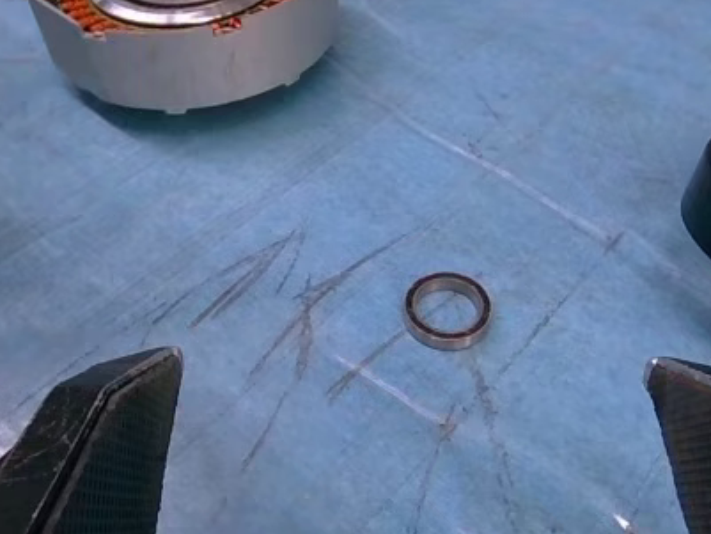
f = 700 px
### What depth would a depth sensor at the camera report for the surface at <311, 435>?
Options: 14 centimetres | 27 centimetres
14 centimetres

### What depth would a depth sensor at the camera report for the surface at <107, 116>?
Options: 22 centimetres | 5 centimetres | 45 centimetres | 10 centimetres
22 centimetres

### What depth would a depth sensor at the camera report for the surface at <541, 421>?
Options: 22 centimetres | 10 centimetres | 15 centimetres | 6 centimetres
15 centimetres

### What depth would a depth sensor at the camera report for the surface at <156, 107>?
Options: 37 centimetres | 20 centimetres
20 centimetres

